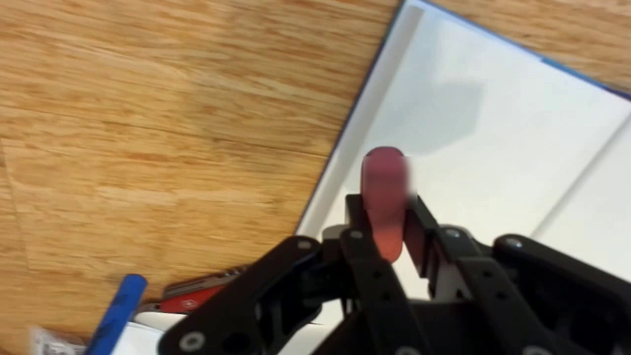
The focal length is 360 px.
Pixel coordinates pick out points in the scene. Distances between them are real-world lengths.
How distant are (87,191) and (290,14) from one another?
0.181 metres

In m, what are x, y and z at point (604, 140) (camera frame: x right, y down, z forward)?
(0.198, -0.027, 0.251)

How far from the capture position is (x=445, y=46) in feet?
0.716

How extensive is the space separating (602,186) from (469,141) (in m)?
0.115

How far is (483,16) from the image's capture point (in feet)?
0.696

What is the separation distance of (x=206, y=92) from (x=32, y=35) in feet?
0.311

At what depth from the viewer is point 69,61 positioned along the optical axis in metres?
0.207

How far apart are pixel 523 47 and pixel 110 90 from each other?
252mm

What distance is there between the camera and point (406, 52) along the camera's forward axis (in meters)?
0.218

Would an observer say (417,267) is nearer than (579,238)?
Yes

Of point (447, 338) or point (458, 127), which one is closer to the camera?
point (447, 338)

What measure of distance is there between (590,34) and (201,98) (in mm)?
242

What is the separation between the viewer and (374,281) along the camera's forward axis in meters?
0.095

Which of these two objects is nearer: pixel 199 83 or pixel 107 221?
pixel 199 83

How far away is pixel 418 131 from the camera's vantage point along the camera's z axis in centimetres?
24.3

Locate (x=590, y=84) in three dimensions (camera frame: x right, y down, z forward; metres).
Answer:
(0.178, -0.063, 0.236)

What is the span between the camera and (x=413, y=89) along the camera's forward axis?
0.230 meters

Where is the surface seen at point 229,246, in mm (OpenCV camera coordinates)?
(-69, 52, 282)

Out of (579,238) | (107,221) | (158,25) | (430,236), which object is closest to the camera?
(430,236)

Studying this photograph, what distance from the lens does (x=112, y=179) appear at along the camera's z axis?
0.246m

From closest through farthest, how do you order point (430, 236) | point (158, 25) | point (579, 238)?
point (430, 236), point (158, 25), point (579, 238)

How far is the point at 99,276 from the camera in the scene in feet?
0.938

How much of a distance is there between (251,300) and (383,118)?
171mm
